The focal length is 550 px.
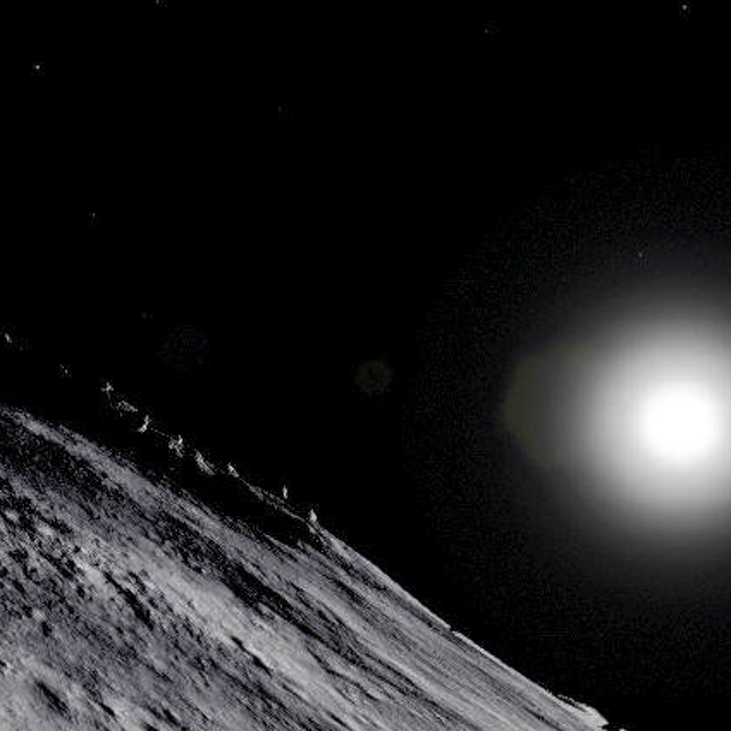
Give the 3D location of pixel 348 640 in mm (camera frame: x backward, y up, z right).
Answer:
(-32201, -16163, -1265)

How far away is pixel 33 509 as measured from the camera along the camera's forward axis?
2139cm

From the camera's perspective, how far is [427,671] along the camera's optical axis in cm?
3761

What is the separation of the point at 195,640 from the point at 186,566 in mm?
11913

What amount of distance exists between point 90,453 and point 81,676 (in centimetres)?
3933

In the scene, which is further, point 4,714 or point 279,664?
point 279,664

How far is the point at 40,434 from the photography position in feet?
130

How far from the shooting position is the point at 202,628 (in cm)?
1777

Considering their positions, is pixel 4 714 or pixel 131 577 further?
pixel 131 577

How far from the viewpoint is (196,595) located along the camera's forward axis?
2236cm

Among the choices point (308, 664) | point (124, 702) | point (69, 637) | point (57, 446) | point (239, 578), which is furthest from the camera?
point (57, 446)

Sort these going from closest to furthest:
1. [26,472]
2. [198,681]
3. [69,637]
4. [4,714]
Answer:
[4,714], [69,637], [198,681], [26,472]

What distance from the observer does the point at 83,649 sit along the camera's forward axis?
1069 centimetres

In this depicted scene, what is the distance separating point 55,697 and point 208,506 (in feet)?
156

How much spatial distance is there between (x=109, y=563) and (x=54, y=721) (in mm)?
13444

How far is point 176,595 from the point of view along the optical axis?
20289mm

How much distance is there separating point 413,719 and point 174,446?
165 ft

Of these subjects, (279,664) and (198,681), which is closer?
(198,681)

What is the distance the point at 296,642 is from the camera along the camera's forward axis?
79.9 feet

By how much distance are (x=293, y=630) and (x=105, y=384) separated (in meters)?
52.6

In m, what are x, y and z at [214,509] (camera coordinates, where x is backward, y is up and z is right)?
(-53.06, -14.56, -15.36)

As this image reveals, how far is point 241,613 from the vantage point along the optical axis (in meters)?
24.0

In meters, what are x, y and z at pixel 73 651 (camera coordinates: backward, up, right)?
(-10.34, -5.79, -5.92)
